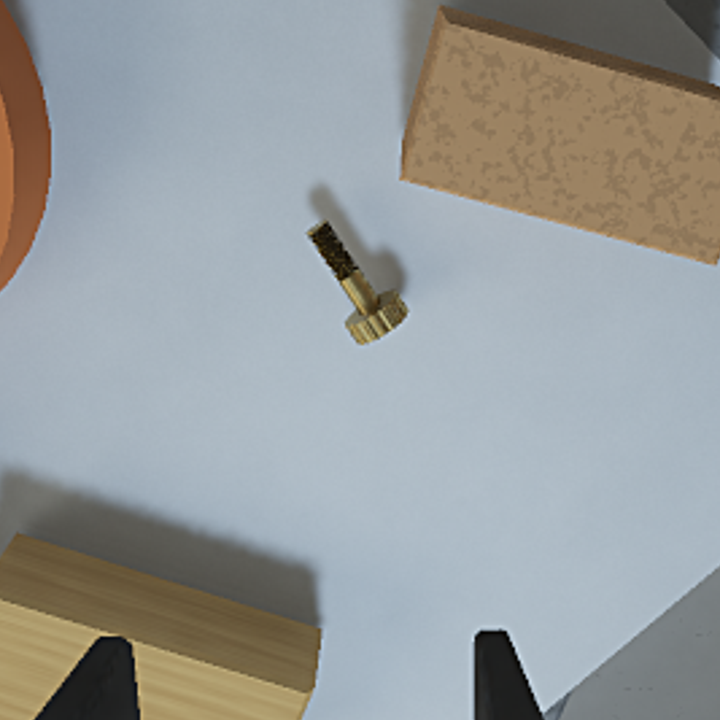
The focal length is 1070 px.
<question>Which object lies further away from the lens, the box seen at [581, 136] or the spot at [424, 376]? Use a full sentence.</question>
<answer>Looking at the box seen at [581, 136] and the spot at [424, 376], the one further back is the spot at [424, 376].</answer>
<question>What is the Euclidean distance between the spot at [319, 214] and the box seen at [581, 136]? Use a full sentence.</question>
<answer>As the crow flies, the spot at [319, 214] to the box seen at [581, 136] is 7.3 centimeters.</answer>
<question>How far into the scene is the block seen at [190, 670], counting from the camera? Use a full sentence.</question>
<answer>By my estimate, the block seen at [190, 670] is 26.1 centimeters from the camera.</answer>
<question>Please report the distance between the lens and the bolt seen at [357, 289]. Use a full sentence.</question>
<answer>In camera coordinates, the bolt seen at [357, 289] has a depth of 24.1 centimeters.</answer>
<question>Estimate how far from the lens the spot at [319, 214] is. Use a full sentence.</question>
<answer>The picture puts the spot at [319, 214] at a depth of 24.6 centimeters.</answer>
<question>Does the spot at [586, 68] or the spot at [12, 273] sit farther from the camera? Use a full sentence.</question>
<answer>Of the spot at [586, 68] and the spot at [12, 273], the more remote from the camera is the spot at [12, 273].</answer>
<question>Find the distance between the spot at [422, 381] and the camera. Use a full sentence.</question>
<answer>Looking through the camera, the spot at [422, 381] is about 25.9 centimeters away.</answer>
